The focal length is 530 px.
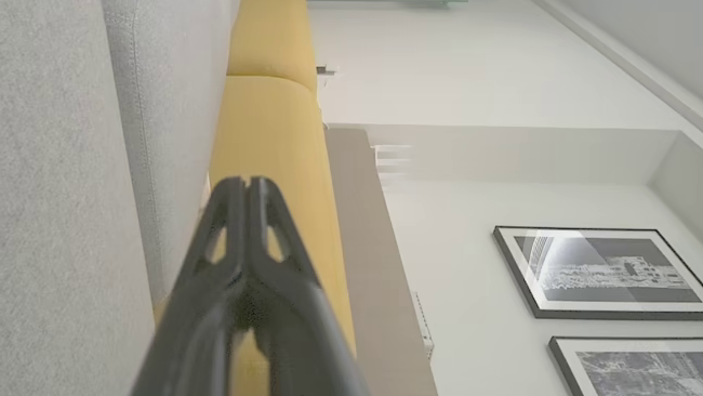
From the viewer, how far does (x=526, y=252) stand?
2090 millimetres

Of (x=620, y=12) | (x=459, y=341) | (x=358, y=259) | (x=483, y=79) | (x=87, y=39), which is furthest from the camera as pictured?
(x=620, y=12)

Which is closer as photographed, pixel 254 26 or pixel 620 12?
pixel 254 26

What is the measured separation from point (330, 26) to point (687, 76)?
177.2 cm

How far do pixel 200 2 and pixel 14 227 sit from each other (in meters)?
0.793

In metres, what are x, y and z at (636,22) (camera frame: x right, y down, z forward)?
(1.492, -0.940, 3.031)

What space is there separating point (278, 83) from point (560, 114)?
1328mm

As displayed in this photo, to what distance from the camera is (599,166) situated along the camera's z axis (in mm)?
2486

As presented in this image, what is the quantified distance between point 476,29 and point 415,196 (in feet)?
4.798

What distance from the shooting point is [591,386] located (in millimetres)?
1666

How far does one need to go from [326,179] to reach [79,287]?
3.679 feet

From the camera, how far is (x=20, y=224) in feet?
0.742

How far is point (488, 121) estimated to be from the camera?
230.9 cm

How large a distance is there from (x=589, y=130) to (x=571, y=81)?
1.581ft

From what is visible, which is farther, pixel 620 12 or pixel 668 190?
pixel 620 12

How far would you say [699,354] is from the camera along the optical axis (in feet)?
5.981

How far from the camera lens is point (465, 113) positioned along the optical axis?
235.5 centimetres

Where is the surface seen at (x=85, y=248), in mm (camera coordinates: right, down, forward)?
(-167, 33, 315)

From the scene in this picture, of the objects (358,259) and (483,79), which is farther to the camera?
(483,79)

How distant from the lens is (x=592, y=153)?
2.441 metres

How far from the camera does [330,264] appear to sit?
114.8 cm

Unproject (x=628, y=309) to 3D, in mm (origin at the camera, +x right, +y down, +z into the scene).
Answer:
(878, 354, 1929)

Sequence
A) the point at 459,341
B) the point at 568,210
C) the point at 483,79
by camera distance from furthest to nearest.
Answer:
the point at 483,79
the point at 568,210
the point at 459,341
